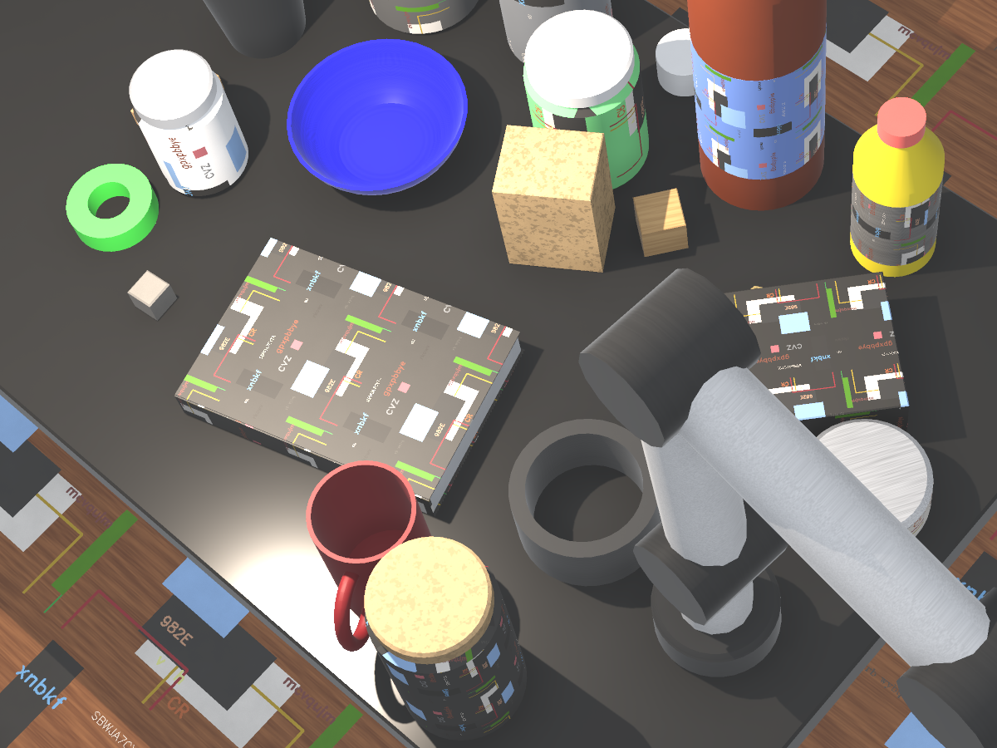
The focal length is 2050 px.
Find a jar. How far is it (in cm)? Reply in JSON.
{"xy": [445, 637], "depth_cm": 116.2}
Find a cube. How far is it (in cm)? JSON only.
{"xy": [660, 222], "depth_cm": 141.1}
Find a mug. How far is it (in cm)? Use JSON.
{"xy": [360, 529], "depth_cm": 134.5}
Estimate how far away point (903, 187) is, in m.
1.309
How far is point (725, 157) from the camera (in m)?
1.397
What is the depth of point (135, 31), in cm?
159.1
